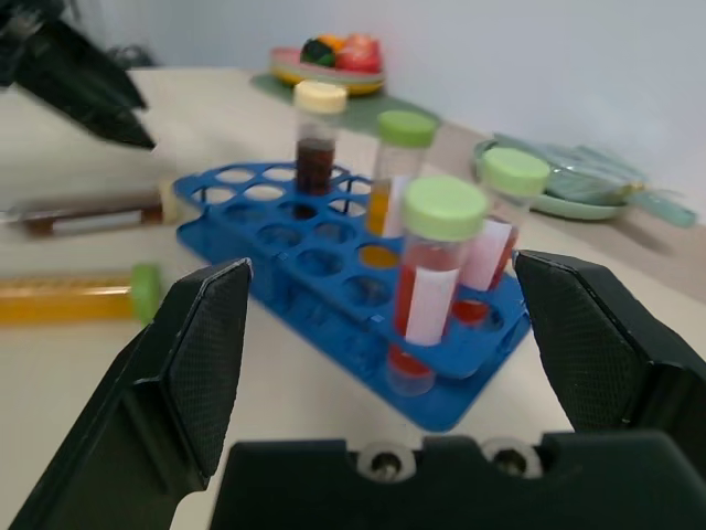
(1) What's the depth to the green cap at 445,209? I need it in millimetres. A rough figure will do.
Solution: Approx. 168 mm
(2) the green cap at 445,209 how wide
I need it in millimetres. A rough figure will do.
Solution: Approx. 32 mm
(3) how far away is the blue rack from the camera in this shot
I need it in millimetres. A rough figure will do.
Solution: Approx. 264 mm
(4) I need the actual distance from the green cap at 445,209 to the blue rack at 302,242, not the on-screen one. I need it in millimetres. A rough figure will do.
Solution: Approx. 115 mm
